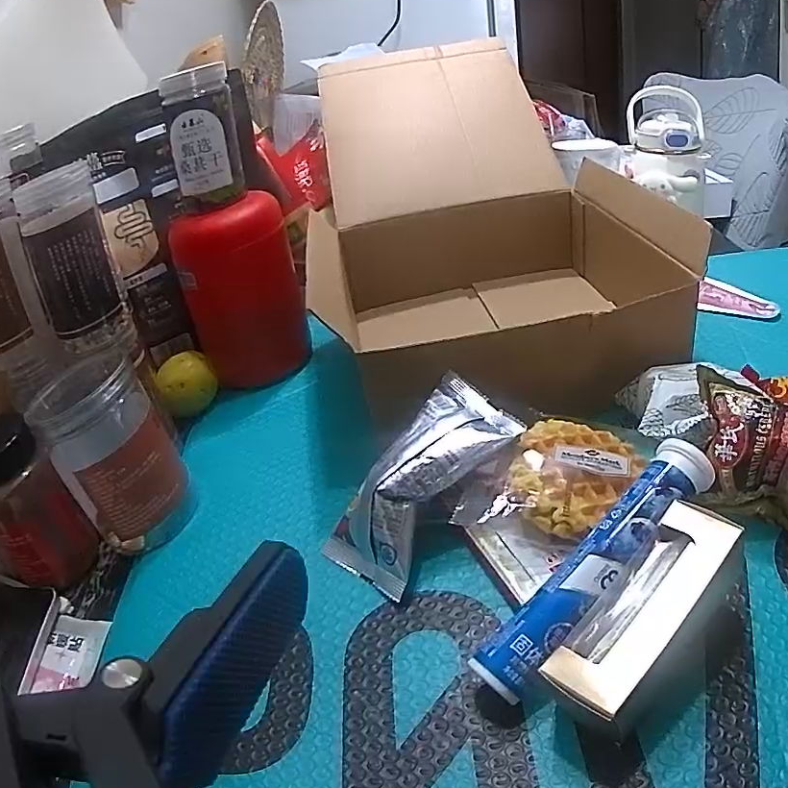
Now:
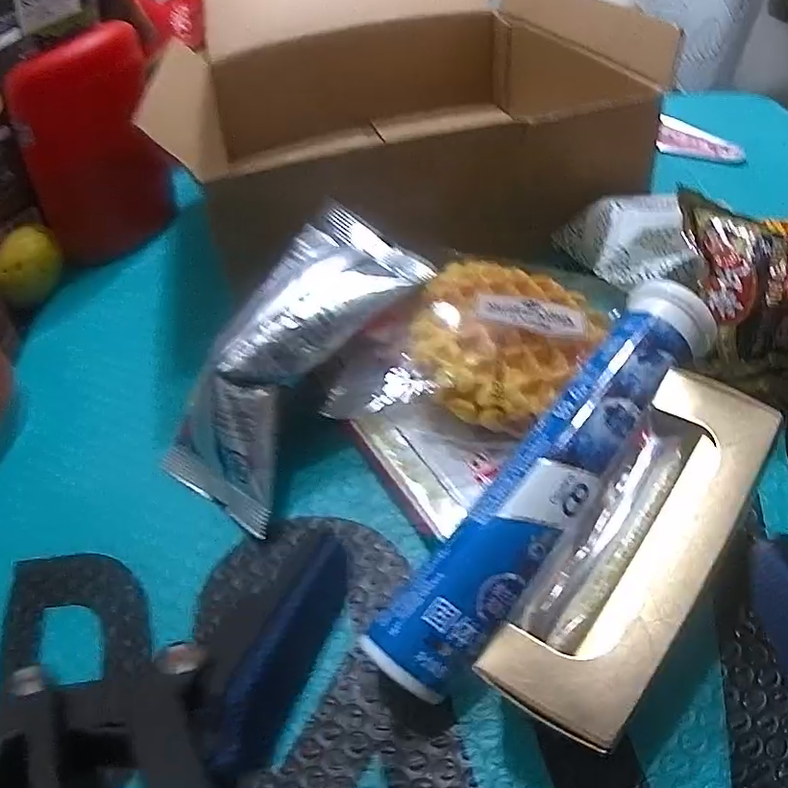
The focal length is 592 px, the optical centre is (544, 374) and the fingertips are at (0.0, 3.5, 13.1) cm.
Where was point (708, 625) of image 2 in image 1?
[698, 665]
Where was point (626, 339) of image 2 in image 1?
[649, 480]
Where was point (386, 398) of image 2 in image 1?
[491, 514]
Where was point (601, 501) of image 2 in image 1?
[625, 581]
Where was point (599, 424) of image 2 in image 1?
[627, 534]
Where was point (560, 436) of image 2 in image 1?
[602, 541]
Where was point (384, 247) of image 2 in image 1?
[490, 409]
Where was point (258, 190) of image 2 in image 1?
[398, 361]
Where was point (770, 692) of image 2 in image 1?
[739, 716]
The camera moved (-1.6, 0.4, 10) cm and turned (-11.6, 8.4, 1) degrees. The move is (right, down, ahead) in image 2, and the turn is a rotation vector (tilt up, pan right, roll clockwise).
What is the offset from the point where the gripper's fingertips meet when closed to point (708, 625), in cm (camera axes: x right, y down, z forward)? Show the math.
Same point in image 1: (698, 665)
Lens distortion: too large to triangulate
Depth by eye ≈ 16.9 cm
Right of the camera ≈ 5.2 cm
Down from the camera ≈ 7.9 cm
From the fingertips = (right, down, depth) - fingertips = (5.2, 7.9, 16.9) - (0.0, 3.5, 13.1) = (5.2, 4.4, 3.8) cm
If I closed now, would that point be between the fingertips? no
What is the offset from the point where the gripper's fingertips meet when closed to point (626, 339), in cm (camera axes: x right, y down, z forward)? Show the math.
Same point in image 1: (649, 480)
Lens distortion: small
Without the rotation = (649, 480) rotated by (11.6, -8.4, -1) degrees = (561, 357)
Shift in x = 561 - 626 = -65 px
Pixels from centre = 561 - 544 = 17 px
Depth = (focal length · move right - pixels from centre · move ahead) / shift = (592 · (-1.6) - 17 · 10) / (-65) = (-947.2 - 170) / (-65) = -1117.2 / (-65) = 17.2 cm
Right of the camera = (x - centre x) · depth / focal length = (626 - 544) · 17.2 / 592 = 2.4 cm
Down from the camera = (y - centre y) · depth / focal length = (339 - 374) · 17.2 / 592 = -1.0 cm
From the fingertips = (right, down, depth) - fingertips = (2.4, -1.0, 17.2) - (0.0, 3.5, 13.1) = (2.4, -4.5, 4.1) cm
If I closed now, would that point be between the fingertips? no
